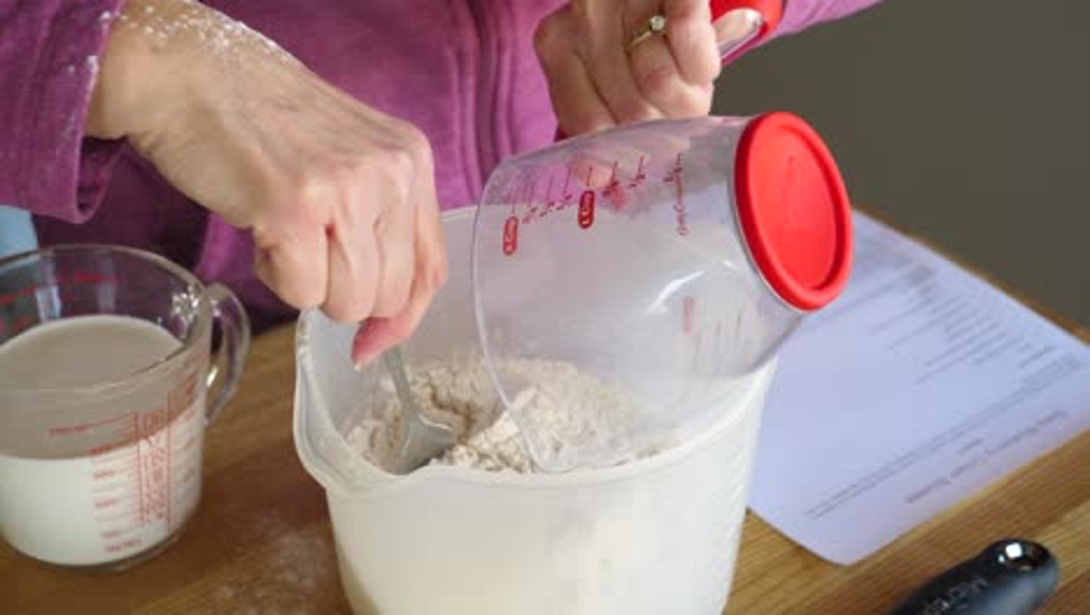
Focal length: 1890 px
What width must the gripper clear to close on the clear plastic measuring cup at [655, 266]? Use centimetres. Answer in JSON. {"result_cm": 10.9}
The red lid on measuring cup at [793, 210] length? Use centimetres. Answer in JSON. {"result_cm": 7.0}
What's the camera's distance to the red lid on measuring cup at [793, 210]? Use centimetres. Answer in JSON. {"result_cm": 67.4}
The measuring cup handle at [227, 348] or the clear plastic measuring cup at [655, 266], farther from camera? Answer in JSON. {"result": "measuring cup handle"}
